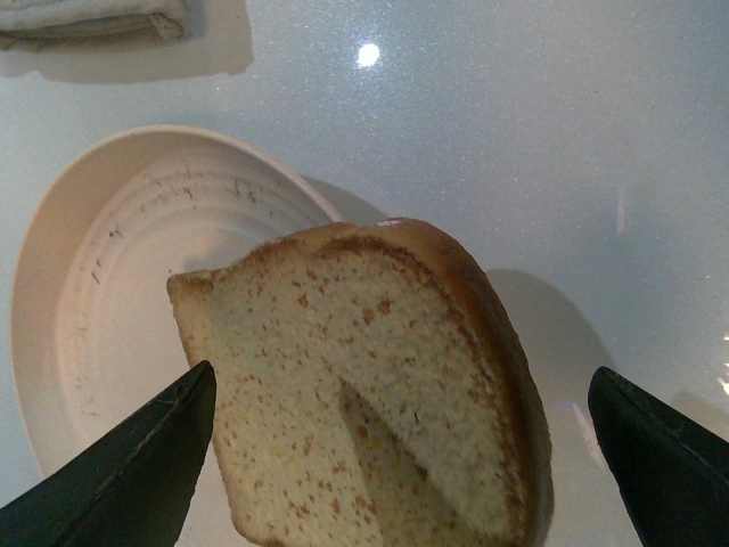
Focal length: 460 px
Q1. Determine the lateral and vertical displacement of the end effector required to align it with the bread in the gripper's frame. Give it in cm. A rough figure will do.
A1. left by 0 and down by 2

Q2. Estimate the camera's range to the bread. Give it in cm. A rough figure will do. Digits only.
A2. 12

